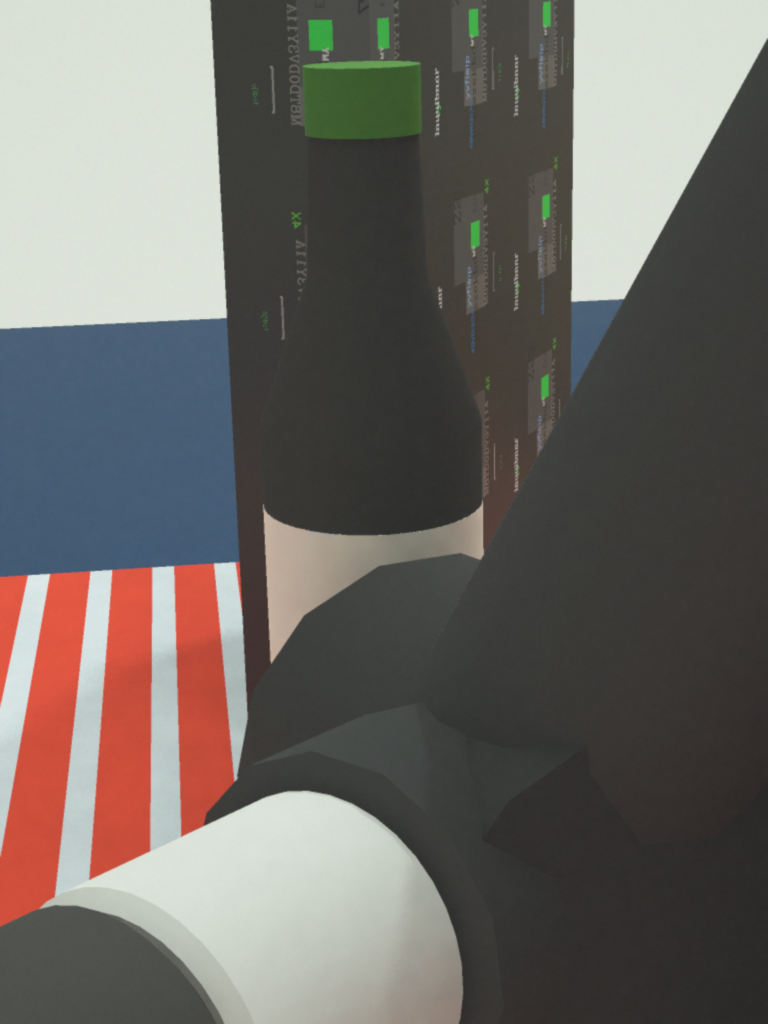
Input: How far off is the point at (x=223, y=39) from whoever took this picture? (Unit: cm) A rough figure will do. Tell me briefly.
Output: Close to 53 centimetres.
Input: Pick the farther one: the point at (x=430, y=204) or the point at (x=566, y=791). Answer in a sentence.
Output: It would be the point at (x=430, y=204).
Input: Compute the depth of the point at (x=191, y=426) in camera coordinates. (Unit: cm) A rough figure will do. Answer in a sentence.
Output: The camera is 391 centimetres from the point at (x=191, y=426).
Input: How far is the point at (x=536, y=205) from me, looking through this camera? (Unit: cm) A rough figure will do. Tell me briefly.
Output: Approximately 65 centimetres.
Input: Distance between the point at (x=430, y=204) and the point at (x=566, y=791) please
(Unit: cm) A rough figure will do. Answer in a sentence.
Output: They're about 28 centimetres apart.
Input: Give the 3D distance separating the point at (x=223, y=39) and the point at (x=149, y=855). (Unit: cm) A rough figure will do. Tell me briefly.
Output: Around 30 centimetres.
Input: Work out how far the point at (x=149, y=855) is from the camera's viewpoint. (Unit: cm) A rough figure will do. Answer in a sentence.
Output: That's 31 centimetres.
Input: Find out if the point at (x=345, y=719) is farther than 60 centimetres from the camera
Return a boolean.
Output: false
